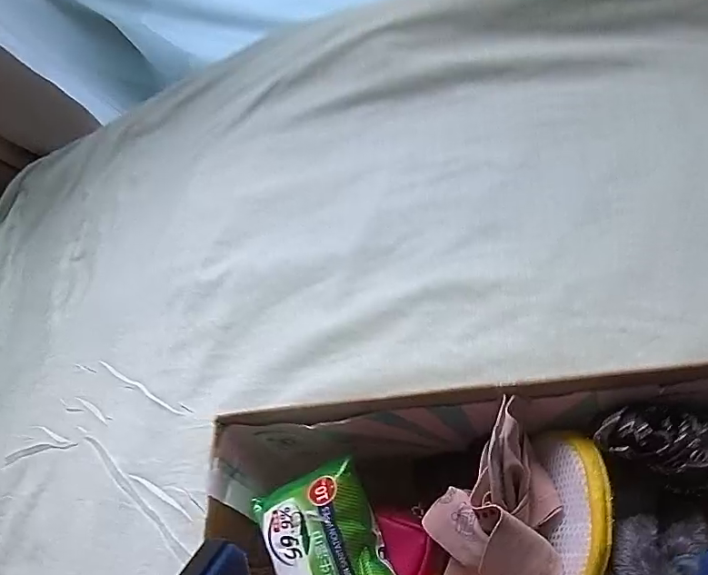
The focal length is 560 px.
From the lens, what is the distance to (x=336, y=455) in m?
0.319

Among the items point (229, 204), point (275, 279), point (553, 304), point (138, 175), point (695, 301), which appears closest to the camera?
point (695, 301)

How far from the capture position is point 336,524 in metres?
0.263

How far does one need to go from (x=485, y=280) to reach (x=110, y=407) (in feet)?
1.219

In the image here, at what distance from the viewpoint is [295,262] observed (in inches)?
18.07

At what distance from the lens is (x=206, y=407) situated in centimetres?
43.5

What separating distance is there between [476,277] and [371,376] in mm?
97

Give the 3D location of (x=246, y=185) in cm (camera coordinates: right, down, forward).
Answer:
(-10.7, -10.1, 54.2)

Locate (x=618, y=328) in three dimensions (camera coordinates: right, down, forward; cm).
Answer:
(15.7, 2.1, 30.8)

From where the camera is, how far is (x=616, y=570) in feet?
0.635

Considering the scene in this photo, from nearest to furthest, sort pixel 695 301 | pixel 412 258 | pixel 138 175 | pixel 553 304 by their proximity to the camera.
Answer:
pixel 695 301 → pixel 553 304 → pixel 412 258 → pixel 138 175

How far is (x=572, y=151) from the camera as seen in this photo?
386 mm

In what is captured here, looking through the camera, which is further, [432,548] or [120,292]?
[120,292]

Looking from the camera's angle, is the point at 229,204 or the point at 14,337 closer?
the point at 229,204

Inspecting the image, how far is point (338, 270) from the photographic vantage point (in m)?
0.433

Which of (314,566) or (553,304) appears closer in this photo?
(314,566)

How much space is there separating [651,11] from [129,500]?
2.036 ft

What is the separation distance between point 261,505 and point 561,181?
293 mm

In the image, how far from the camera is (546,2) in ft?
1.457

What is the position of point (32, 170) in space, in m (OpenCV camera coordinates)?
(-0.585, -0.232, 0.877)

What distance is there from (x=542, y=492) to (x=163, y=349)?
1.237 feet

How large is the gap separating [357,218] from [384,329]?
0.107 meters

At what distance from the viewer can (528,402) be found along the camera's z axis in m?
0.238
